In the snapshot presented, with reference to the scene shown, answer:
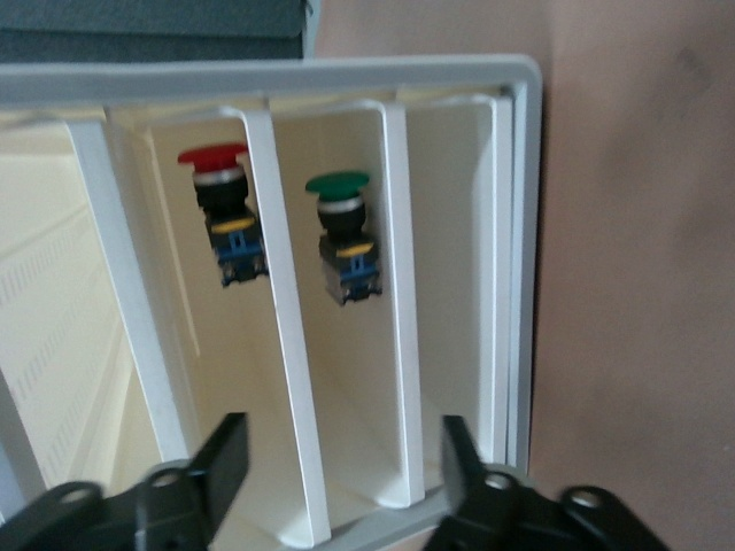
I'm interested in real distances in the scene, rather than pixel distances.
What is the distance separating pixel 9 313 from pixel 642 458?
347 millimetres

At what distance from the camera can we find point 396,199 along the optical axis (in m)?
0.232

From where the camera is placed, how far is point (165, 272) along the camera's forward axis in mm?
219

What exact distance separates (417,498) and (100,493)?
0.233 metres

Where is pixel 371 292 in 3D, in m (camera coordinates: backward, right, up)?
(-0.289, 0.000, -0.008)

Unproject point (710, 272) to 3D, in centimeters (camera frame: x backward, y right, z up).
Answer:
(-18.3, 14.1, 0.3)

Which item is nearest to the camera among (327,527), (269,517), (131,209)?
(131,209)

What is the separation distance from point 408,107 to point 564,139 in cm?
8.8

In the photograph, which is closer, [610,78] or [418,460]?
[610,78]

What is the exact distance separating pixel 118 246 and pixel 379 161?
132mm

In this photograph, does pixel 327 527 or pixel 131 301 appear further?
pixel 327 527

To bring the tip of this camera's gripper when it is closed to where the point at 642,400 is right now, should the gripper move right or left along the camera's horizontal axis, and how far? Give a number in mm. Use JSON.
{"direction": "right", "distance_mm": 147}

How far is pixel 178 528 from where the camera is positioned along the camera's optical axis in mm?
86

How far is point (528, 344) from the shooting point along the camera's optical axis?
28.9 centimetres

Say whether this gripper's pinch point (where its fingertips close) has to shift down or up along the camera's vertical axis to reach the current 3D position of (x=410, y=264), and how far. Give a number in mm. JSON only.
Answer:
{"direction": "up", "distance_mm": 71}

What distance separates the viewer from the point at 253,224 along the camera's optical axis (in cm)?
25.3

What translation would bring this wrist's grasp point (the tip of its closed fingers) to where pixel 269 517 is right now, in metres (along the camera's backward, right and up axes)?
(-0.136, -0.059, -0.099)

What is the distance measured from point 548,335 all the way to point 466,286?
0.062 m

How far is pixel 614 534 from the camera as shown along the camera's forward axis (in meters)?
0.092

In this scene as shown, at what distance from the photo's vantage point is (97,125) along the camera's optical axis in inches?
6.77

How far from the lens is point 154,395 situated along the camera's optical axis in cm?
20.8

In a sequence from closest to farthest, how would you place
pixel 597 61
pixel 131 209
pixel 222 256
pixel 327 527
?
1. pixel 131 209
2. pixel 597 61
3. pixel 222 256
4. pixel 327 527

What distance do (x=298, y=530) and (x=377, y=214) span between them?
0.690 feet

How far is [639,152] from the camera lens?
20.3cm

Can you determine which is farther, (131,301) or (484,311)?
(484,311)

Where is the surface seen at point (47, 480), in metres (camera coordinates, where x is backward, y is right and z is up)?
(-0.231, -0.169, -0.105)

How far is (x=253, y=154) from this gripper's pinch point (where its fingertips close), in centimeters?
12.7
